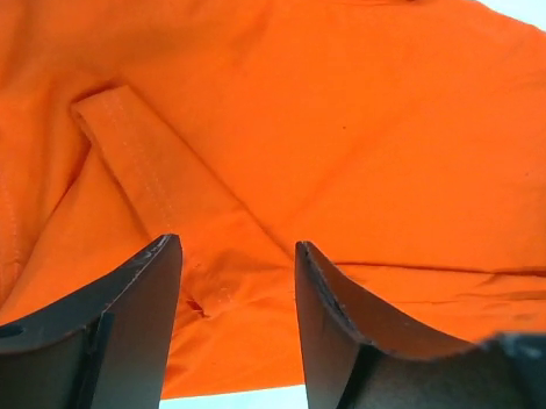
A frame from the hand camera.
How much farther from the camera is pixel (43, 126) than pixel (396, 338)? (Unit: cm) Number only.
14.0
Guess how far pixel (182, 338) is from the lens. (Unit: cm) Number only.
29.1
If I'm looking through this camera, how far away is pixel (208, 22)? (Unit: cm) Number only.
22.6
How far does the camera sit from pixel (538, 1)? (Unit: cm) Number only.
32.0
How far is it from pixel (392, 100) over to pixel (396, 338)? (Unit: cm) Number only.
24.5
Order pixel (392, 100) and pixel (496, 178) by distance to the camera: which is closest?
pixel (392, 100)
